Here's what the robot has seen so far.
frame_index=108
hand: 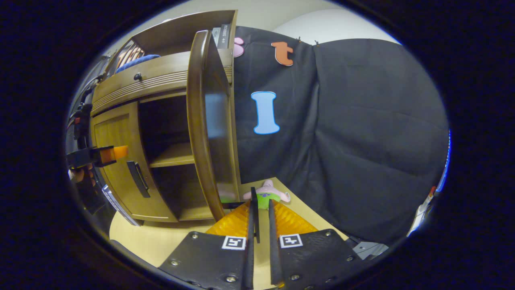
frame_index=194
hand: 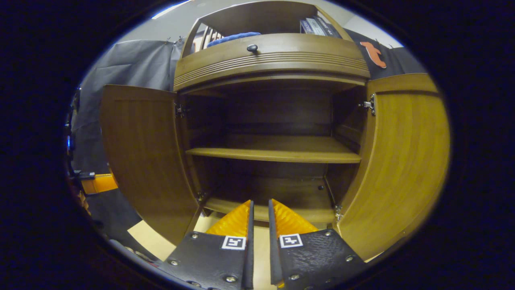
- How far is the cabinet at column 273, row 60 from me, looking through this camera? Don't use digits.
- Eight inches
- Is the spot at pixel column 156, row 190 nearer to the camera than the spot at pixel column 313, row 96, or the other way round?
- The spot at pixel column 156, row 190
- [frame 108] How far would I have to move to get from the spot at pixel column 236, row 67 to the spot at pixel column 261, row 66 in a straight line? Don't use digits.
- Seven inches
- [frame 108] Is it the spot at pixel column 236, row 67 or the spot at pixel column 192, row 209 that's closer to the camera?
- The spot at pixel column 192, row 209
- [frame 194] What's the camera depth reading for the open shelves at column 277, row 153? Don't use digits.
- Fourteen inches
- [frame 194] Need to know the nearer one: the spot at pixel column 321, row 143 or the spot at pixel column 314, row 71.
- The spot at pixel column 314, row 71
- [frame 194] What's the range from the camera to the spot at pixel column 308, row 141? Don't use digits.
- Seventeen inches
